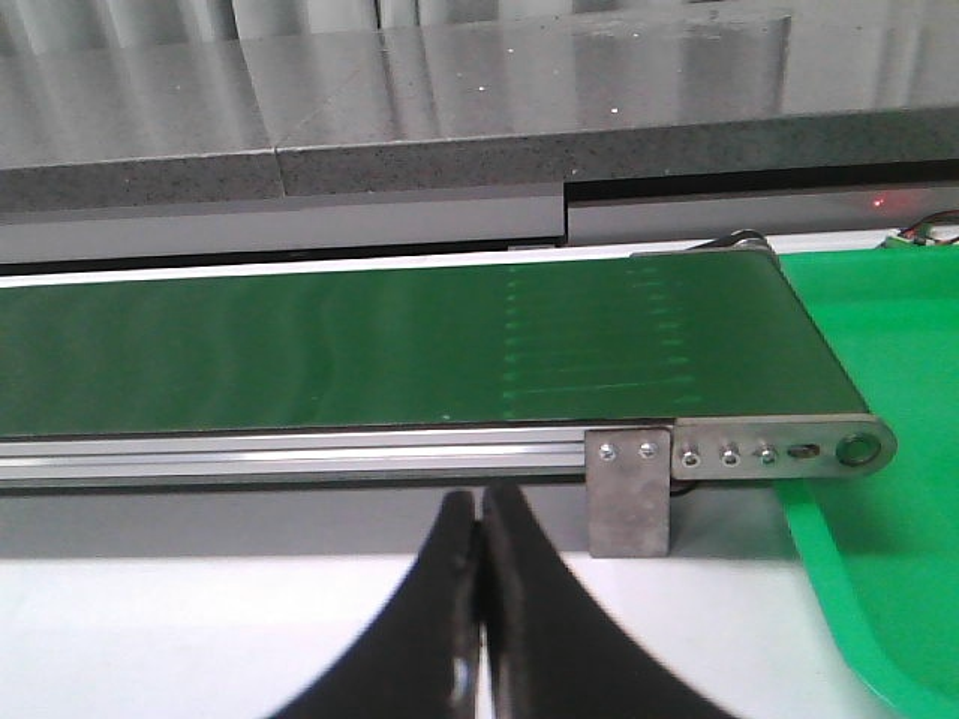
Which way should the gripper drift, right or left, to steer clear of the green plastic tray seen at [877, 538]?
Left
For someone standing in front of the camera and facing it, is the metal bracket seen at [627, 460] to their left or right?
Left
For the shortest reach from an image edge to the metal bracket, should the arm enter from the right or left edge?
Right
